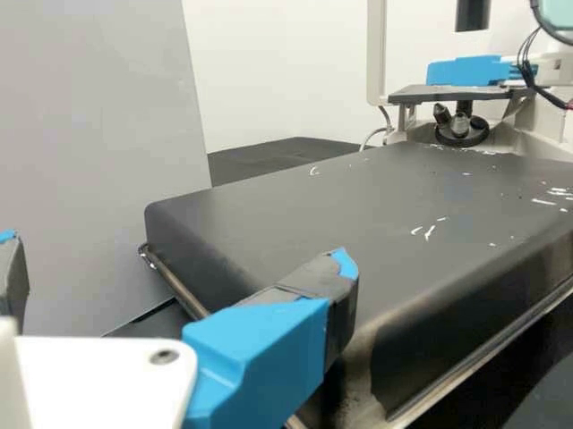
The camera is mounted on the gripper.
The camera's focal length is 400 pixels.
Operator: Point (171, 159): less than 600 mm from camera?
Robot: yes
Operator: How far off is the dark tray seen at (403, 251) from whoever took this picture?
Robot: 247 mm, roughly.
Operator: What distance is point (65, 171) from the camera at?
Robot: About 356 mm from the camera.
